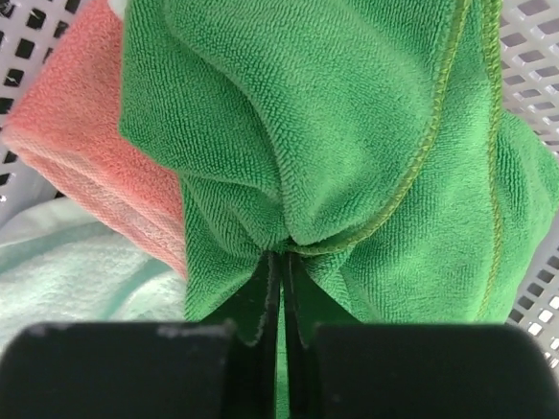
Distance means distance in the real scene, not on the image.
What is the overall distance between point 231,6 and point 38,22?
0.070 m

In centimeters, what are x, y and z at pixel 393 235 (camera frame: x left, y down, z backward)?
(-4.1, 0.9, -13.4)

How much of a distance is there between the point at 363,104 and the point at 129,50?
0.078 metres

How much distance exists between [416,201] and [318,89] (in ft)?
0.175

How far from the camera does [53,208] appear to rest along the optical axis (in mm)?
167

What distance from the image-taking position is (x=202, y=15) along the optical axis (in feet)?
0.359

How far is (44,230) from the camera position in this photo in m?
0.165

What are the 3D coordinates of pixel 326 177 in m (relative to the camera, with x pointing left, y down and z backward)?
(-0.015, -0.010, -0.119)

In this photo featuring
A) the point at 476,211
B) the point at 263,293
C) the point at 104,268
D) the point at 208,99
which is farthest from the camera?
the point at 104,268

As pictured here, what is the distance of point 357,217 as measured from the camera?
12.6 centimetres

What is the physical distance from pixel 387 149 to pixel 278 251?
0.052 m

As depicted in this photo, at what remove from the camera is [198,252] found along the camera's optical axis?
0.138m

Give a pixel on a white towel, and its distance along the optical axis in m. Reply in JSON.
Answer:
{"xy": [52, 273], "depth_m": 0.162}

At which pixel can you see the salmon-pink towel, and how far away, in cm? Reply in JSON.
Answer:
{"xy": [81, 139], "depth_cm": 13.2}

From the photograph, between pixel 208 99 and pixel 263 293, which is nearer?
pixel 263 293

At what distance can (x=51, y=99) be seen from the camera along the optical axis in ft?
0.428

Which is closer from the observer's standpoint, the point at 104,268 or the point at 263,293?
the point at 263,293

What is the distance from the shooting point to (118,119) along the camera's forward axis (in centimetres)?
13.3

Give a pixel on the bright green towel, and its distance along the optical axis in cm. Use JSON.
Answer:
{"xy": [359, 120], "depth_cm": 12.1}

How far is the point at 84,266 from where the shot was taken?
6.46 inches
